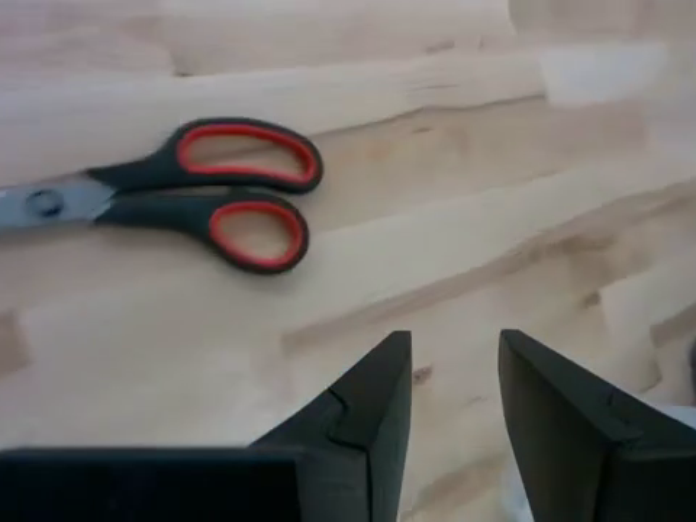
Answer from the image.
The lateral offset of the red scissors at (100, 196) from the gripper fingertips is 0.149 m left.
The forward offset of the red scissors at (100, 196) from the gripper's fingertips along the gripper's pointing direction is 0.106 m.
